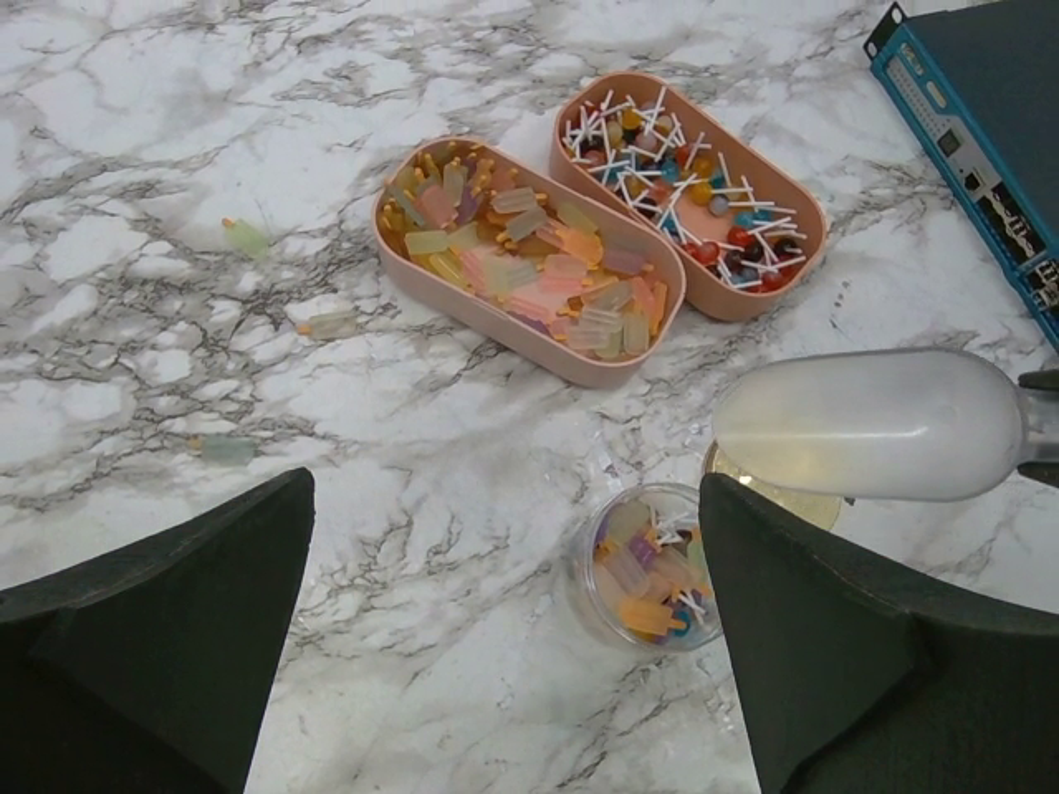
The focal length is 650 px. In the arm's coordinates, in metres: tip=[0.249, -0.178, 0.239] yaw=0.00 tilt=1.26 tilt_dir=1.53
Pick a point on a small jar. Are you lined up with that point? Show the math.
Small jar: at (641, 521)
Spot straight below the gripper: (471, 590)
Error right in the image ≈ 0.090 m
Error up in the image ≈ 0.034 m
Image right, in the arm's axes = (cos(yaw), sin(yaw)) = (cos(0.00), sin(0.00)) = (1.000, 0.000)
Image up, in the arm's axes = (-sin(yaw), cos(yaw)) = (0.000, 1.000)
Move = error right × image right + error up × image up = 0.090 × (1.000, 0.000) + 0.034 × (0.000, 1.000) = (0.090, 0.034) m
Goal = tip + move = (0.249, -0.178) + (0.090, 0.034) = (0.339, -0.144) m
Distance to move = √(0.090² + 0.034²) = 0.096 m
Lined up (within 0.02 m)? 0.096 ≥ 0.02, so no
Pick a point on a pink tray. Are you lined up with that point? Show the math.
Pink tray: at (432, 290)
Spot straight below the gripper: (471, 590)
Error right in the image ≈ -0.030 m
Error up in the image ≈ 0.170 m
Image right, in the arm's axes = (cos(yaw), sin(yaw)) = (cos(0.00), sin(0.00)) = (1.000, 0.000)
Image up, in the arm's axes = (-sin(yaw), cos(yaw)) = (0.000, 1.000)
Move = error right × image right + error up × image up = -0.030 × (1.000, 0.000) + 0.170 × (0.000, 1.000) = (-0.030, 0.170) m
Goal = tip + move = (0.249, -0.178) + (-0.030, 0.170) = (0.219, -0.008) m
Distance to move = √((-0.030)² + 0.170²) = 0.173 m
Lined up (within 0.02 m)? 0.173 ≥ 0.02, so no
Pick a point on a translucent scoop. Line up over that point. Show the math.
Translucent scoop: at (924, 425)
Spot straight below the gripper: (471, 590)
Error right in the image ≈ 0.153 m
Error up in the image ≈ 0.040 m
Image right, in the arm's axes = (cos(yaw), sin(yaw)) = (cos(0.00), sin(0.00)) = (1.000, 0.000)
Image up, in the arm's axes = (-sin(yaw), cos(yaw)) = (0.000, 1.000)
Move = error right × image right + error up × image up = 0.153 × (1.000, 0.000) + 0.040 × (0.000, 1.000) = (0.153, 0.040) m
Goal = tip + move = (0.249, -0.178) + (0.153, 0.040) = (0.402, -0.138) m
Distance to move = √(0.153² + 0.040²) = 0.158 m
Already lined up (within 0.02 m)? 0.158 ≥ 0.02, so no
